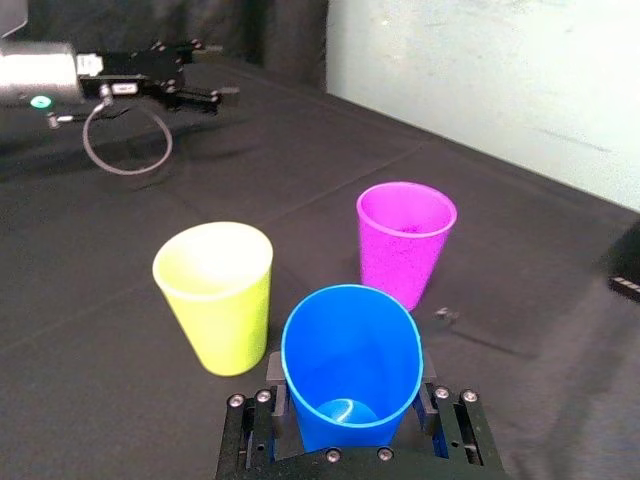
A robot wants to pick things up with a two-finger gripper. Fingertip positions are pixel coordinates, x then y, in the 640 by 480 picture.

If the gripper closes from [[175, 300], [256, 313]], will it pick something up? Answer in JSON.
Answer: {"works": false, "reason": "too_narrow"}

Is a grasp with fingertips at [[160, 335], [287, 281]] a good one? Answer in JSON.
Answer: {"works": true}

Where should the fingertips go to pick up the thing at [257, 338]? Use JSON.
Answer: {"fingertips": [[146, 311], [291, 279]]}

